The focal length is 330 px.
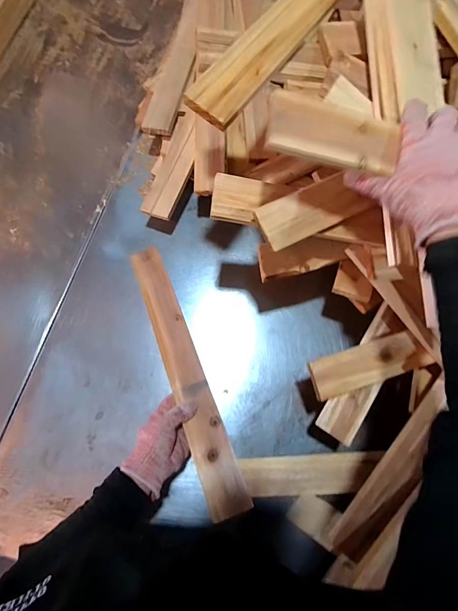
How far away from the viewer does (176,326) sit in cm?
59.2

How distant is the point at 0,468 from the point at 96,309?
31.5 centimetres

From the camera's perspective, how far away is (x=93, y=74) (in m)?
0.846

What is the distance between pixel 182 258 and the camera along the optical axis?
695 mm

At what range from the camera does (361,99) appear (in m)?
0.409

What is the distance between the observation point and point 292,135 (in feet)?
1.178

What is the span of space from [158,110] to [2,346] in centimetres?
56.1

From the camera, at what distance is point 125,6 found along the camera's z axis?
913 mm

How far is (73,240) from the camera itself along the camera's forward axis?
2.309 feet

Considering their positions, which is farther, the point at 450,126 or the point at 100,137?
the point at 100,137

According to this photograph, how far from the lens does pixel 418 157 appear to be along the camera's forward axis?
0.340m

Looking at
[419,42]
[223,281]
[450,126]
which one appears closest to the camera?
[450,126]

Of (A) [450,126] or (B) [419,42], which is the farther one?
(B) [419,42]

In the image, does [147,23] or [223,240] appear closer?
[223,240]

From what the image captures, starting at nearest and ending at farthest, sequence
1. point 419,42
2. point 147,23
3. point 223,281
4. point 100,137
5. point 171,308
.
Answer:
point 419,42, point 171,308, point 223,281, point 100,137, point 147,23

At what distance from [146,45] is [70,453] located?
0.989m

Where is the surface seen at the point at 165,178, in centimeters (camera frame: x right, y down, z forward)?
(-12.8, -25.3, 66.7)

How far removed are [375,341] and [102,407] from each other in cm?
48.8

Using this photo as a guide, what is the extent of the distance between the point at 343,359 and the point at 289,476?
226 mm

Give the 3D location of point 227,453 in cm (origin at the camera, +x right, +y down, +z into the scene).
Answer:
(-0.2, 21.6, 48.6)

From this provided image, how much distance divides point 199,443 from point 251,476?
0.130 meters

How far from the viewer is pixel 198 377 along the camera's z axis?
545 millimetres

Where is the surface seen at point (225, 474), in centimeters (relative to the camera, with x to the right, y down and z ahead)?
(-0.5, 23.8, 47.0)
